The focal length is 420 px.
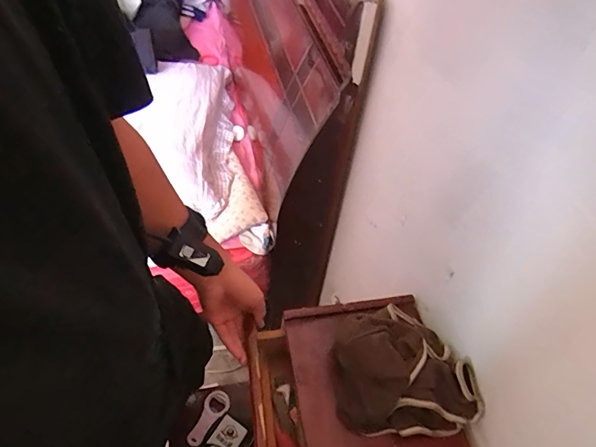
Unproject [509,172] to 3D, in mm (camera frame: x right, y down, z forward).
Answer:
(224, -54, 449)

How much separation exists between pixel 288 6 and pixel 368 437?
3.338 ft

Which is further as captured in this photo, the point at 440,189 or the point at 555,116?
the point at 440,189

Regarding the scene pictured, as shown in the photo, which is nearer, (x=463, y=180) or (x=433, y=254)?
(x=463, y=180)

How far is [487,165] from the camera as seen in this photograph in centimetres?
47.4

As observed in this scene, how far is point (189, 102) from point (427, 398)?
100.0 cm

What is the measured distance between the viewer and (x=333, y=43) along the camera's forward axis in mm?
747

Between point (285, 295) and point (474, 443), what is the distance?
1.837ft

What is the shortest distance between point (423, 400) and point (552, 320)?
182 mm

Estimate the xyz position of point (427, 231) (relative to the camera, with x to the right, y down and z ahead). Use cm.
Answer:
(17.8, 1.0, 58.5)

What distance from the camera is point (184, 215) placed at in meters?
0.49

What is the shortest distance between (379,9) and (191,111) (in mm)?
696

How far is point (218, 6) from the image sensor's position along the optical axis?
1670 mm

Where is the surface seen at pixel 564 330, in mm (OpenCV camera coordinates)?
(243, 98, 385)

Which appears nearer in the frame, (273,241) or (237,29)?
(273,241)

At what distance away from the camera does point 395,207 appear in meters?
0.66

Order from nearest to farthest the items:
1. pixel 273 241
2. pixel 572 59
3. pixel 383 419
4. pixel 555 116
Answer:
1. pixel 572 59
2. pixel 555 116
3. pixel 383 419
4. pixel 273 241

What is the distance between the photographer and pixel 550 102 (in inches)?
14.46

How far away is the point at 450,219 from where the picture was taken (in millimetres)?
538

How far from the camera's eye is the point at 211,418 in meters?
0.76

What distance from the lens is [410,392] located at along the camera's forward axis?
0.51 m

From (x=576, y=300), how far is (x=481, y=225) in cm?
14.6

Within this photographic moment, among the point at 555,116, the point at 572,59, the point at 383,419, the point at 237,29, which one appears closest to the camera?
the point at 572,59
